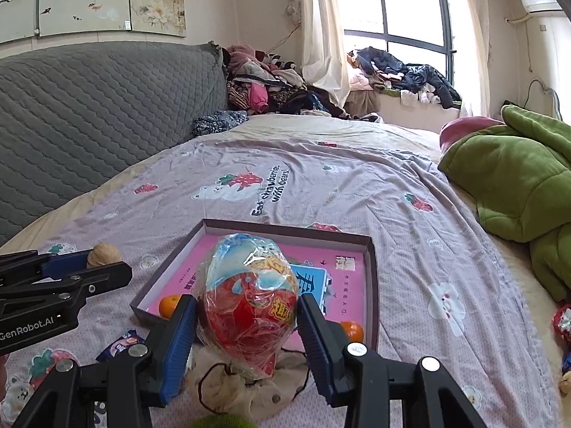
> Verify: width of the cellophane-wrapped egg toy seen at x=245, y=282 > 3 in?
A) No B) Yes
A) No
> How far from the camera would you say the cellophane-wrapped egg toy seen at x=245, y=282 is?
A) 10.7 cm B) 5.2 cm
A) 10.7 cm
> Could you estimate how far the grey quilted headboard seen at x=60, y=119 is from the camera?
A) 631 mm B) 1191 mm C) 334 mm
A) 631 mm
